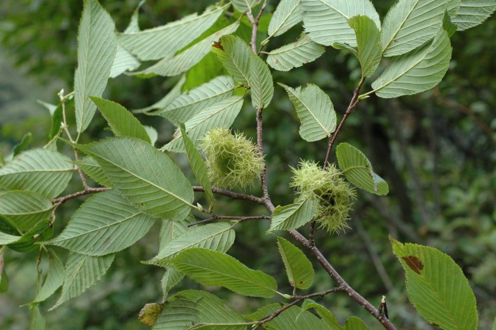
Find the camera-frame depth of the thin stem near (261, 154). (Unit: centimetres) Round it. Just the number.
47
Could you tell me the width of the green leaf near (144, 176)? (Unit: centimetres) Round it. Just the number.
3
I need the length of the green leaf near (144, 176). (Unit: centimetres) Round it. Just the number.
8
